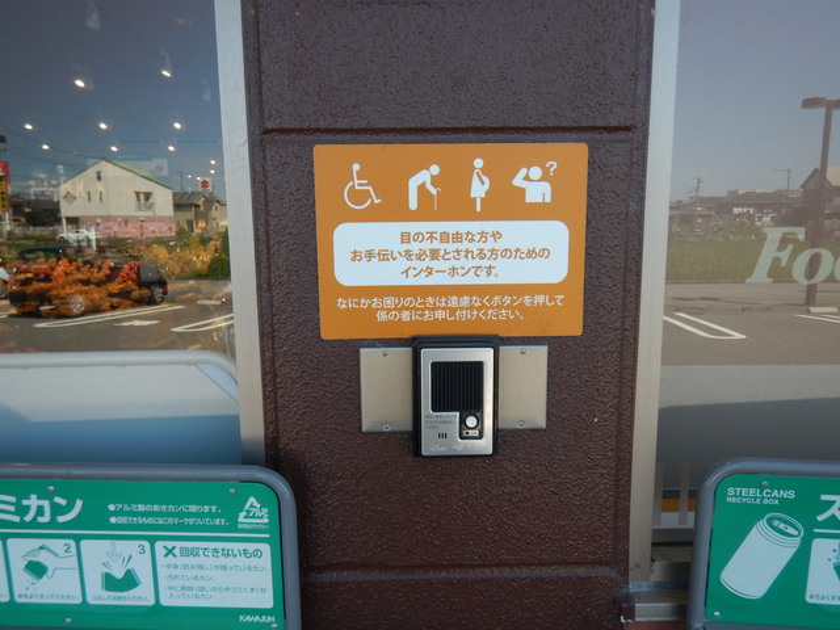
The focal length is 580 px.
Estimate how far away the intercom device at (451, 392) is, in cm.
66.3
